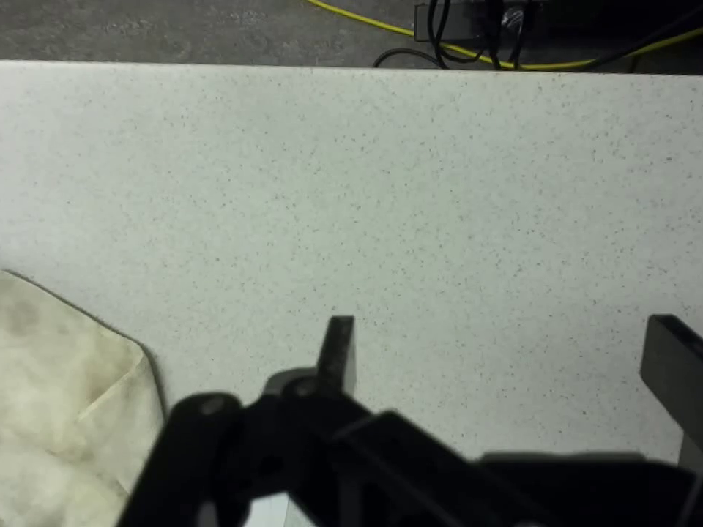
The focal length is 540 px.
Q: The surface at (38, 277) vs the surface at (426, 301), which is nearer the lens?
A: The surface at (426, 301) is closer.
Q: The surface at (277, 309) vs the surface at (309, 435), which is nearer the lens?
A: The surface at (309, 435) is closer.
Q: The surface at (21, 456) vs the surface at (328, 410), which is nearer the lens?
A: The surface at (328, 410) is closer.
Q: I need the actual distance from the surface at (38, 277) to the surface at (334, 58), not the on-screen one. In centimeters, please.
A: Best guess: 94.0 cm.
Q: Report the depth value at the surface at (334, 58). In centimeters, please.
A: It's roughly 128.3 cm from the lens.
